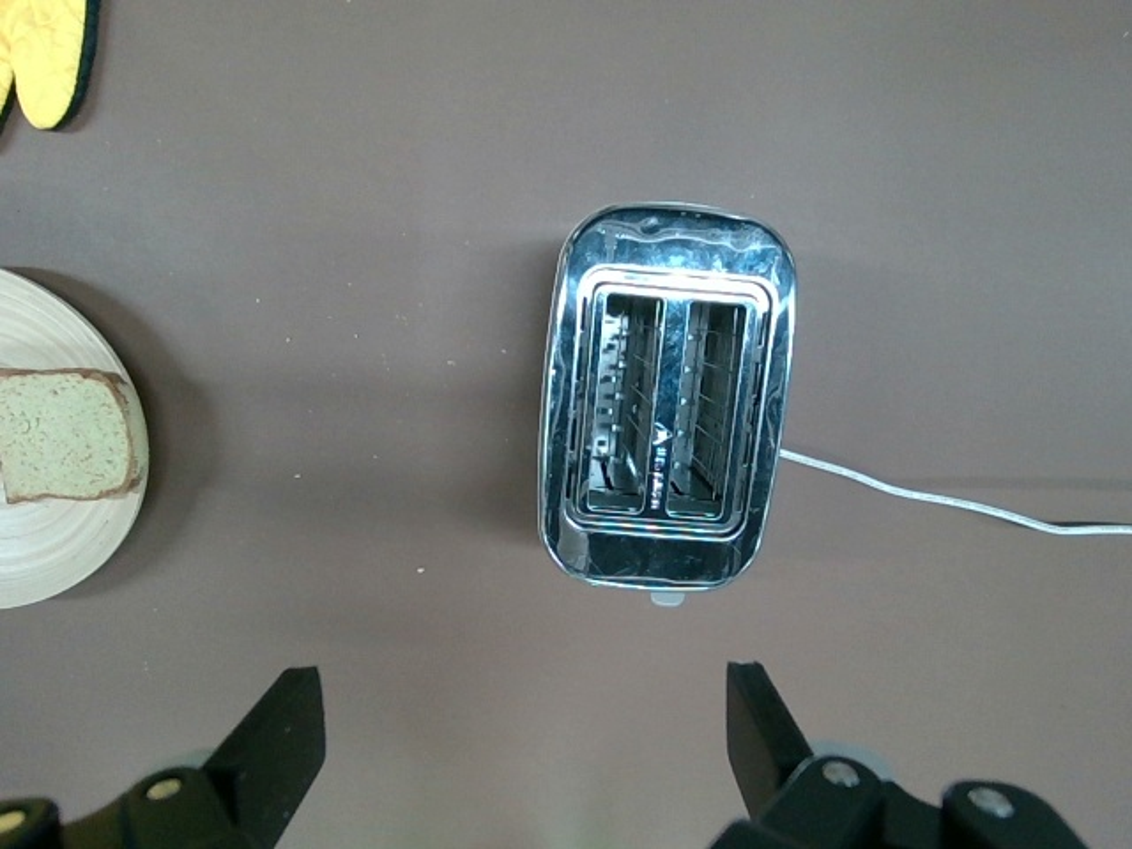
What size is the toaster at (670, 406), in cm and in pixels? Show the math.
Physical size ≈ 25.2 cm
Edges: (663, 597), (678, 205)
Apparent size = √((678 − 663)² + (597 − 205)²) = 392 px
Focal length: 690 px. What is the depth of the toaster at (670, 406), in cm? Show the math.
Distance from the camera = focal length × physical size / apparent size = 690 × 25.2 / 392 = 44.4 cm
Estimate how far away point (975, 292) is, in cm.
60.0
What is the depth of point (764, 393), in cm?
43.4
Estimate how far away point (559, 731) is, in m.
0.67
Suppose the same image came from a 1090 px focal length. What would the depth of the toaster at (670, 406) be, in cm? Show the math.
Distance from the camera = focal length × physical size / apparent size = 1090 × 25.2 / 392 = 70.1 cm
